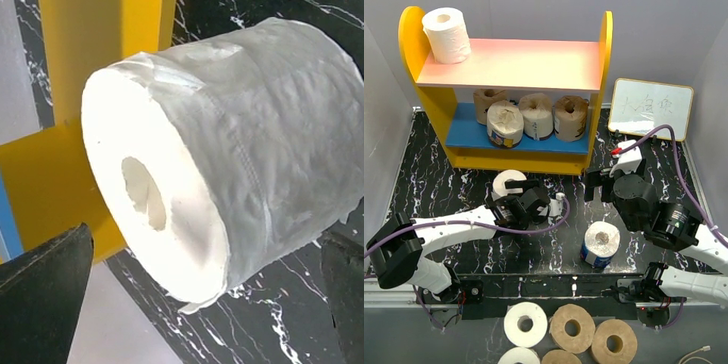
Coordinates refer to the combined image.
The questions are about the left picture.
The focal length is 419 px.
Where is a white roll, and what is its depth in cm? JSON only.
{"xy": [238, 159], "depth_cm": 14.7}
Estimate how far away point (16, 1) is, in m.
0.50
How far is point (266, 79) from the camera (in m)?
0.16
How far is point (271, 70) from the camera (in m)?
0.17
